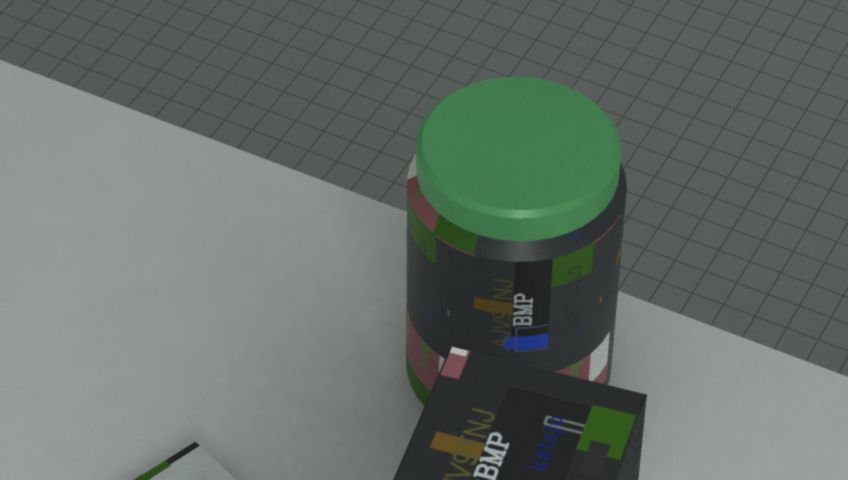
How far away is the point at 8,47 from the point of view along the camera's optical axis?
2147 millimetres

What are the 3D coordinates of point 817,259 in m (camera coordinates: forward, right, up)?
(1.996, 0.281, -0.014)

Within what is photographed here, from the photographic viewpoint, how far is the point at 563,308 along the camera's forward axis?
0.980m

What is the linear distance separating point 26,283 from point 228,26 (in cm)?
109.5

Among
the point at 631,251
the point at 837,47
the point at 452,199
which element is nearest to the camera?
the point at 452,199

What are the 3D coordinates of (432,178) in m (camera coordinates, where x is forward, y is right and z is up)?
(0.959, 0.003, 0.021)

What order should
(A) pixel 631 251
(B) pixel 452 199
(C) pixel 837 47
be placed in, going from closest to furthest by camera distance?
(B) pixel 452 199, (A) pixel 631 251, (C) pixel 837 47

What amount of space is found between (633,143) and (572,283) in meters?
1.114

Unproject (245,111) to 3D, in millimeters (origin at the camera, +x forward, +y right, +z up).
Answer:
(2099, -134, 97)

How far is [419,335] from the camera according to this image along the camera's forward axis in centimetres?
101.4

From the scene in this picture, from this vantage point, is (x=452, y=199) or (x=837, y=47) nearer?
(x=452, y=199)

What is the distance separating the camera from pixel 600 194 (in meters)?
0.958

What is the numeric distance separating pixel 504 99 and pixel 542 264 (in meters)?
0.065

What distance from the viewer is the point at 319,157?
6.774 ft

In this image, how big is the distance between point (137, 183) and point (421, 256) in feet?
0.607

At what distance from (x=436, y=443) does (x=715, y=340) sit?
13.32 inches

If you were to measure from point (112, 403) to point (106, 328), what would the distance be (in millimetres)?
38

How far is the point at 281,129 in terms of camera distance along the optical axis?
2086 millimetres

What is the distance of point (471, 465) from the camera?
74.4 cm

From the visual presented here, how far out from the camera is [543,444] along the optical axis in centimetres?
74.9

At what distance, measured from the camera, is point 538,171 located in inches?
37.82

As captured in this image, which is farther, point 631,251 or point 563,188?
point 631,251
